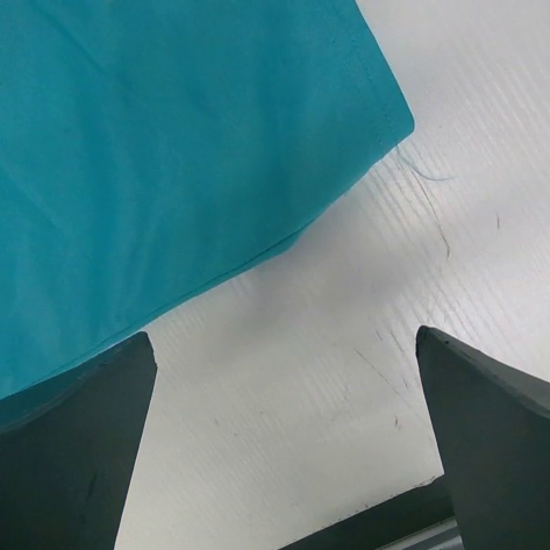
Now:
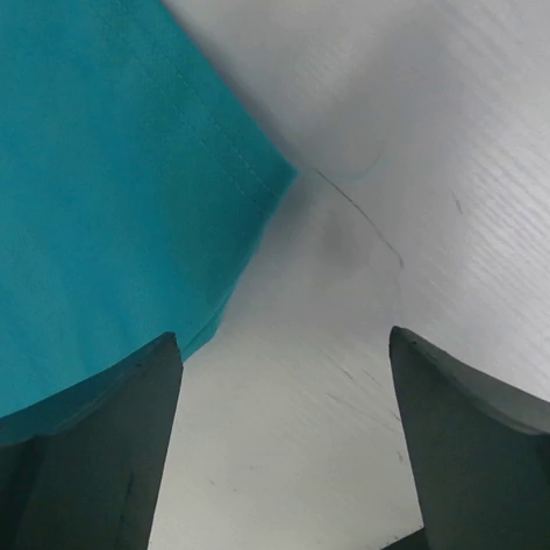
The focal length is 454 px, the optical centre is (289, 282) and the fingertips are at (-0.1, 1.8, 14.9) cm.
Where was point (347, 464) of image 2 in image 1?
[352, 421]
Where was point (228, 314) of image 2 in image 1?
[301, 239]
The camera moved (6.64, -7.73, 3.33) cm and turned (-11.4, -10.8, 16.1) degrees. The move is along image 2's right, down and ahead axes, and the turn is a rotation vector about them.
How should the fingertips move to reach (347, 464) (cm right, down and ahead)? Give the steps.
Same point in image 1: (352, 421)
Lens distortion: small
Corrected for the turn = (352, 421) rotated by (11.4, 10.8, -16.1) degrees = (463, 297)
Shift in y = 297 - 464 = -167 px
Pixels from centre = 297 - 282 = 15 px
Depth = (focal length * move down - pixels from centre * move ahead) / shift = (454 * (-7.73) - 15 * 3.33) / (-167) = (-3509.42 - 49.95) / (-167) = -3559.37 / (-167) = 21.3 cm
Right of the camera = (x - centre x) * depth / focal length = (347 - 289) * 21.3 / 454 = 2.7 cm
Down from the camera = (y - centre y) * depth / focal length = (464 - 282) * 21.3 / 454 = 8.5 cm
Offset = (right, down, depth) - fingertips = (2.7, 8.5, 21.3) - (-0.1, 1.8, 14.9) = (2.8, 6.7, 6.4) cm
Between the fingers? no
